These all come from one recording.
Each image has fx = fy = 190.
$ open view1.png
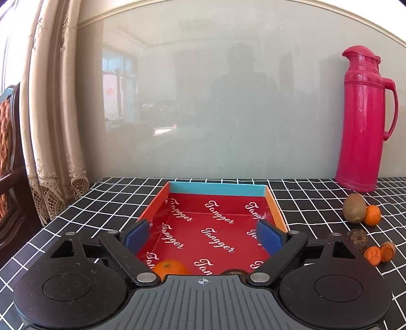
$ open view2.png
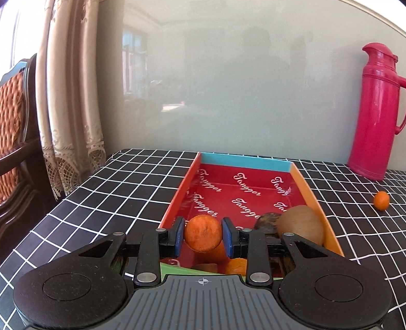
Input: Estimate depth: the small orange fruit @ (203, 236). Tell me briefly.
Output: That's 0.118 metres.
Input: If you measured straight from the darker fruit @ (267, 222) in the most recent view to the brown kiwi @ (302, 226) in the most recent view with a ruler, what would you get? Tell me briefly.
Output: Just about 0.058 metres.
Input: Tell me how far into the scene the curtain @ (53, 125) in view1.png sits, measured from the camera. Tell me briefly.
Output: It's roughly 0.442 metres from the lens.
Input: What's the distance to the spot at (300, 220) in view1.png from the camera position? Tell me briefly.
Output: I'd estimate 0.295 metres.
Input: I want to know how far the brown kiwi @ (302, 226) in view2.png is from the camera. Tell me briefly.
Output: It's roughly 0.162 metres from the lens.
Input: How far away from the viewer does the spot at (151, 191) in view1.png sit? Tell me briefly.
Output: Around 0.423 metres.
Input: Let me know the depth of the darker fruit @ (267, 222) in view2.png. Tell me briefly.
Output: I'd estimate 0.216 metres.
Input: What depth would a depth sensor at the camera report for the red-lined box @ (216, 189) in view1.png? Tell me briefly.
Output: Depth: 0.316 metres.
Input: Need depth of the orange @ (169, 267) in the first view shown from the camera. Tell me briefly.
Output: I'd estimate 0.160 metres.
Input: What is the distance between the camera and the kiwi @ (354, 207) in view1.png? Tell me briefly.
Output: It's about 0.251 metres away.
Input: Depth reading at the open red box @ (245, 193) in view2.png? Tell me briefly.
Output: It's roughly 0.321 metres from the lens.
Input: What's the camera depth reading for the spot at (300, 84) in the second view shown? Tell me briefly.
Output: 0.442 metres, roughly.
